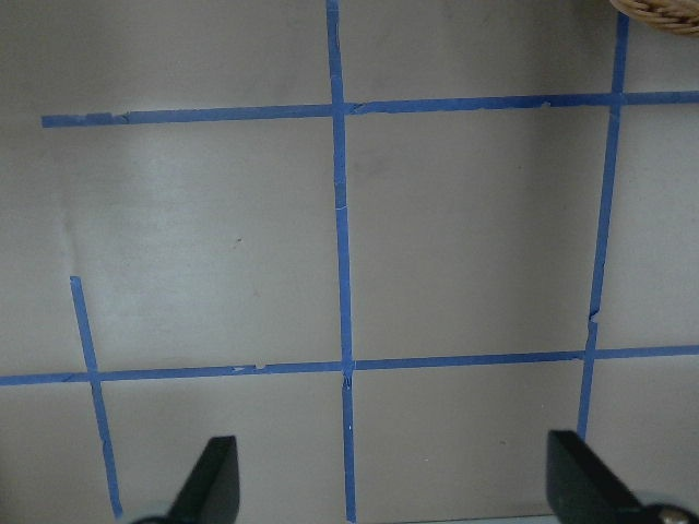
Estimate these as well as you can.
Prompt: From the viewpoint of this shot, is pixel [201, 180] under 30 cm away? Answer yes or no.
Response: no

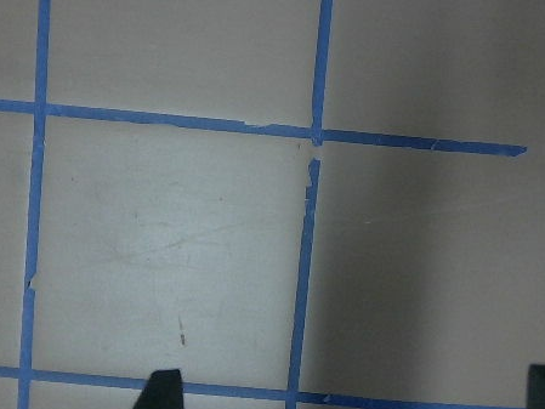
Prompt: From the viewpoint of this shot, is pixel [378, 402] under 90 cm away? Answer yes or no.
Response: yes

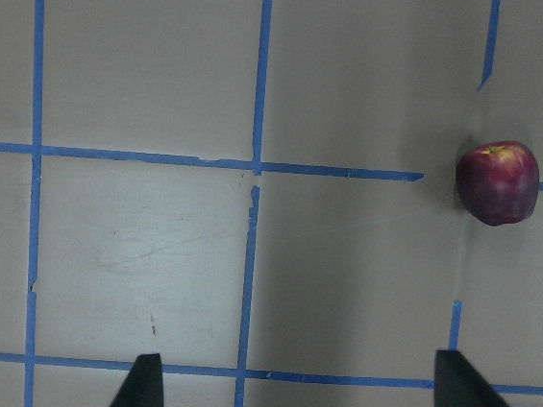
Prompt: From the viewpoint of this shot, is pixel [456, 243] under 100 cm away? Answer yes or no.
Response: yes

